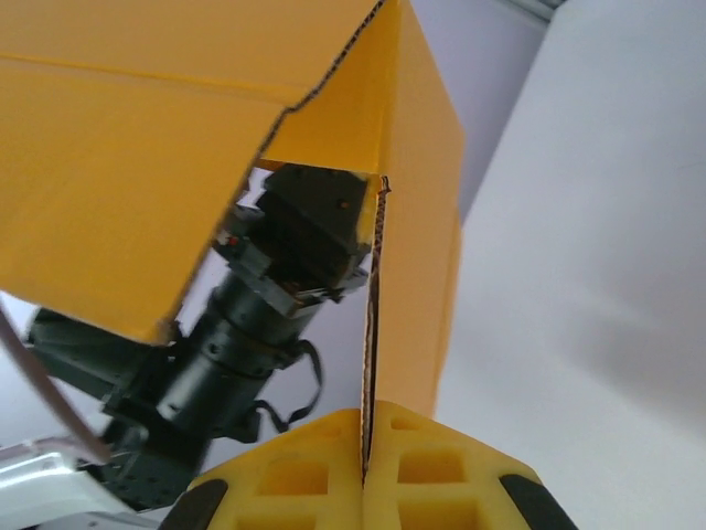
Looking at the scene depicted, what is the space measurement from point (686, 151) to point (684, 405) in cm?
17.2

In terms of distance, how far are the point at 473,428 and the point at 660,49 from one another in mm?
366

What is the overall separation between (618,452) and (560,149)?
1.008ft

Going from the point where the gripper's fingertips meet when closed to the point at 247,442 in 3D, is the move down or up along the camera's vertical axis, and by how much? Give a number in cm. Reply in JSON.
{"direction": "down", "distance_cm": 5.6}

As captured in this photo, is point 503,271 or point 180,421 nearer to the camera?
point 180,421

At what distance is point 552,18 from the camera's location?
0.614 metres

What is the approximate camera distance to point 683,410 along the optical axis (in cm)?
22.6

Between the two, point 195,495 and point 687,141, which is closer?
point 195,495

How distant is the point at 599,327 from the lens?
30.3 cm

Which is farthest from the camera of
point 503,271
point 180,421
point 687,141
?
point 503,271

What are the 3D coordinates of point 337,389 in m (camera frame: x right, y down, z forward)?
(-0.030, 0.204, 0.702)

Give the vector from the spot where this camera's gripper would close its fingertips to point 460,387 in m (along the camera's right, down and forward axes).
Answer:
(0.110, 0.094, 0.361)

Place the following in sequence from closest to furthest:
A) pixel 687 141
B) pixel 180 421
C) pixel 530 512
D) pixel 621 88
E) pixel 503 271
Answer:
pixel 530 512 → pixel 180 421 → pixel 687 141 → pixel 621 88 → pixel 503 271

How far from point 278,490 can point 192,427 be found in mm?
165

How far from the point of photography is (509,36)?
62.5cm

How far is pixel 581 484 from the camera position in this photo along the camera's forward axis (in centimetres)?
26.6

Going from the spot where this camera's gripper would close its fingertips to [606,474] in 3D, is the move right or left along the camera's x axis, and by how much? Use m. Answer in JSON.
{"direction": "right", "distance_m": 0.148}

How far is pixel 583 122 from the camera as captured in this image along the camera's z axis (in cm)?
42.5

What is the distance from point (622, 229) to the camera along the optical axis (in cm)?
31.8

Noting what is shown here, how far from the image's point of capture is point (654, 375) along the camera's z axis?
24.8 centimetres

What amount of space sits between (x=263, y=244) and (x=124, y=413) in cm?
10.9

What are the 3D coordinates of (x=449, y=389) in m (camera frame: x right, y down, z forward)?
(0.104, 0.138, 0.476)

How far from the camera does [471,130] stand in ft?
2.088

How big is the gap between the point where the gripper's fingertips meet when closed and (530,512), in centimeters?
4.4

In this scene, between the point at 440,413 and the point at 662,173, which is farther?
the point at 440,413

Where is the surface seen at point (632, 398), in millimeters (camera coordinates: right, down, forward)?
(167, 80, 256)

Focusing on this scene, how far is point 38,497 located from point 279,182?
19.5cm
